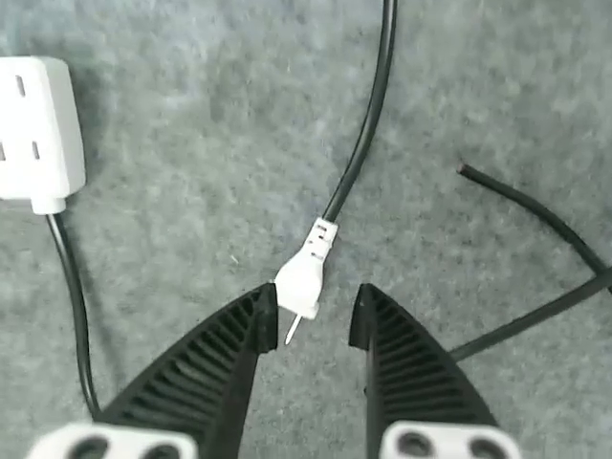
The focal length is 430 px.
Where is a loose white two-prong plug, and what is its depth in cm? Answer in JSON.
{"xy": [304, 275], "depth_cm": 17.8}
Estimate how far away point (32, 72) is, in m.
0.147
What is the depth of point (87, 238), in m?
0.181
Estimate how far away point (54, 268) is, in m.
0.183
